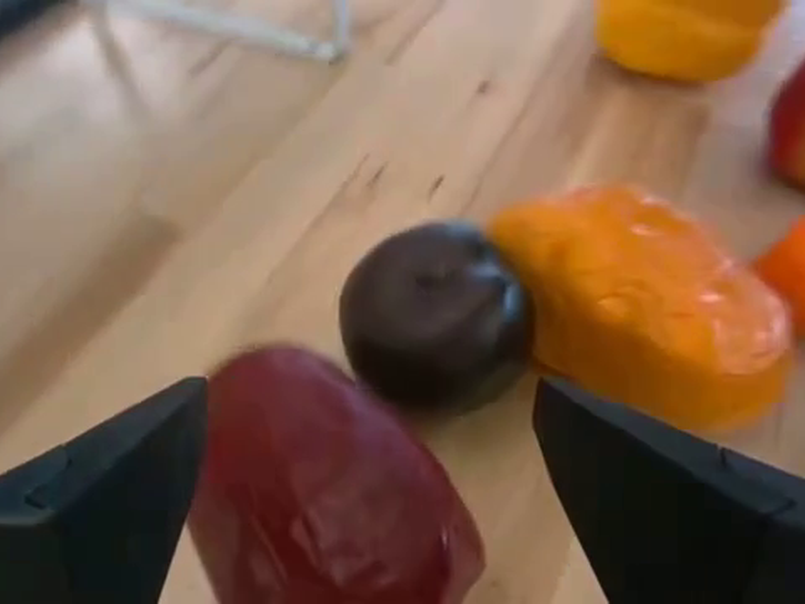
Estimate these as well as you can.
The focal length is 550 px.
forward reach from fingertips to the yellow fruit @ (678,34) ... 0.180 metres
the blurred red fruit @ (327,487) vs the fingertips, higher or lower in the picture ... lower
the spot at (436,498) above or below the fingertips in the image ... below
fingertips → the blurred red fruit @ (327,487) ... 0.022 metres
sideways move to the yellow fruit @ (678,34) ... right by 0.149 metres
